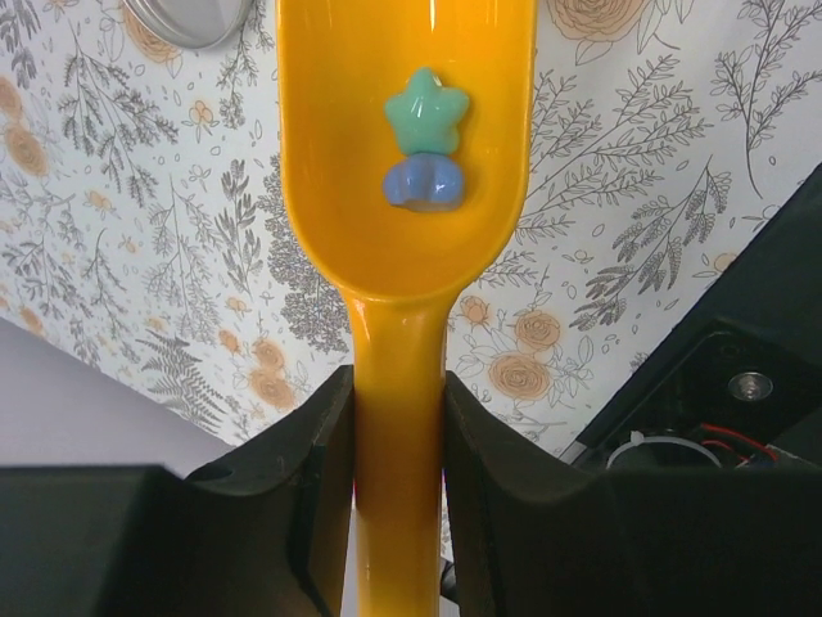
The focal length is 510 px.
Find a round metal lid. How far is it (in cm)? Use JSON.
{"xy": [189, 25], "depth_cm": 27.5}
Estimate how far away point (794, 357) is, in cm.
25.4
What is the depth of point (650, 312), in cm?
27.1
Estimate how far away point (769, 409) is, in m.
0.273
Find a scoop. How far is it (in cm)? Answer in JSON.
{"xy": [401, 264], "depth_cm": 12.2}
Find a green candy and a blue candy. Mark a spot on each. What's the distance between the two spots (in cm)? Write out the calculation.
Green candy: pixel (424, 115), depth ≈ 11.8 cm
Blue candy: pixel (427, 183), depth ≈ 11.9 cm
Difference in the image plane ≈ 1.6 cm
Depth difference = 11.9 - 11.8 = 0.1 cm
Total distance = √(difference in the image plane² + depth difference²) = √(1.6² + 0.1²) = 1.6 cm
